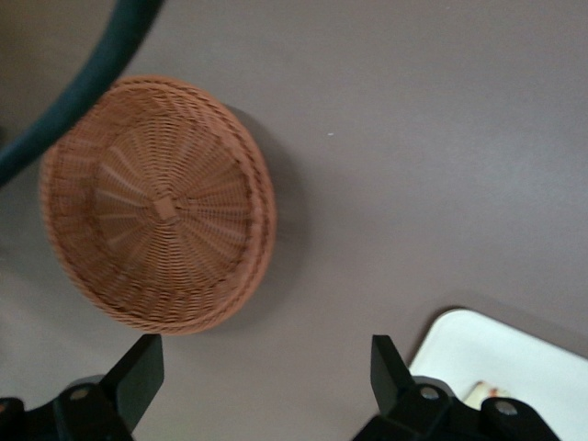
I need to know: is the point at (43,357) nearer the camera than the point at (338,229) is? no
is the point at (175,218) nearer to camera compared to the point at (255,200) no
Need depth of the tray @ (514,354) from the camera. ~39.3 centimeters
From this vantage point, how far off is the point at (297,238)? ~42.5 centimeters
From where this photo was taken, how far away is the point at (167,297)? ~45.0 centimeters
Work out how far the point at (168,141) is from the camera's viewpoint. ~42.0 centimeters
what's the real distance the tray @ (514,354) to the point at (297,238) ~27.5 centimeters
What is the true 3D distance from the point at (175,218) to the point at (167,297)? ~10.2 centimeters
